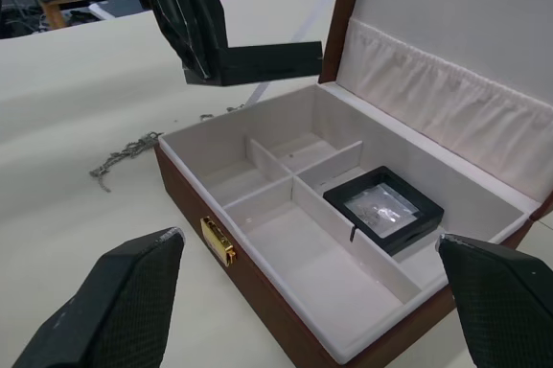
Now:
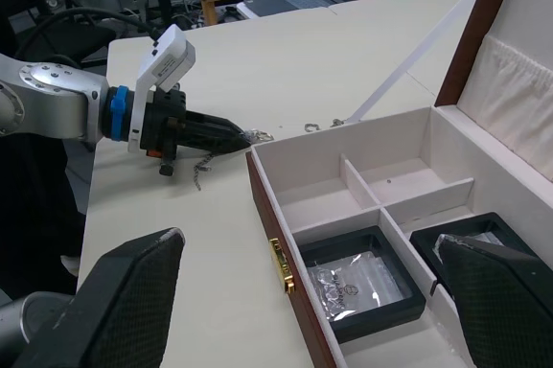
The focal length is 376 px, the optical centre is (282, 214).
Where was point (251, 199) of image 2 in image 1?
[163, 191]
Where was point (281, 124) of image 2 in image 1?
[175, 118]
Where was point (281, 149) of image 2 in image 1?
[190, 137]
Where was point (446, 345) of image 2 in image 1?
[371, 278]
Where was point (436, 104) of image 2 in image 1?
[320, 82]
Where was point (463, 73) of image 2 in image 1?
[337, 52]
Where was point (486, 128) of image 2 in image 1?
[364, 98]
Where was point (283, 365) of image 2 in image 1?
[237, 333]
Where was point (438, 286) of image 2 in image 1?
[357, 231]
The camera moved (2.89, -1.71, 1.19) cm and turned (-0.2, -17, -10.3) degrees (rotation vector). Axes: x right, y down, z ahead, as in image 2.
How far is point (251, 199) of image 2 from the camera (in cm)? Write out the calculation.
In image 1: (163, 191)
Lens distortion: small
With the camera's turn undone = (163, 191) rotated by (0.2, 17, 10.3) degrees = (284, 181)
Parallax in x = 284 − 251 = 33 px
Pixels from centre = 284 − 282 = 2 px
Depth = (focal length × move right − pixels from centre × move ahead) ÷ parallax = (376 × 2.89 − 2 × 1.19) ÷ 33 = (1086.64 − 2.38) ÷ 33 = 1084.26 ÷ 33 = 32.9 cm
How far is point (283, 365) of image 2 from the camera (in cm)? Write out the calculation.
In image 1: (237, 333)
Lens distortion: small
With the camera's turn undone = (237, 333) rotated by (0.2, 17, 10.3) degrees = (328, 332)
Parallax in x = 328 − 283 = 45 px
Pixels from centre = 328 − 282 = 46 px
Depth = (focal length × move right − pixels from centre × move ahead) ÷ parallax = (376 × 2.89 − 46 × 1.19) ÷ 45 = (1086.64 − 54.74) ÷ 45 = 1031.9 ÷ 45 = 22.9 cm
